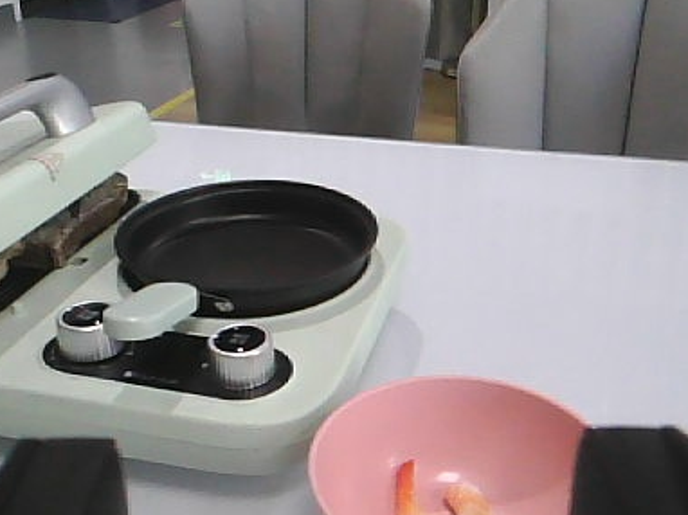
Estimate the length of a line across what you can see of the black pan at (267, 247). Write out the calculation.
Actual span: about 15.5 cm
Edges: (116, 248), (371, 248)
Span in the image = 371 - 116 = 255 px
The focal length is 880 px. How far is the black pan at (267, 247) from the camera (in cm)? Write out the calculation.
Distance from the camera = focal length * actual span / span in the image = 880 * 15.5 / 255 = 53.5 cm
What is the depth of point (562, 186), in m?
0.824
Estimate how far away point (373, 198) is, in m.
0.801
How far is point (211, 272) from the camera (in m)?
0.547
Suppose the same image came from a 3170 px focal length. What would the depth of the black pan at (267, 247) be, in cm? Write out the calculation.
Distance from the camera = focal length * actual span / span in the image = 3170 * 15.5 / 255 = 192.7 cm
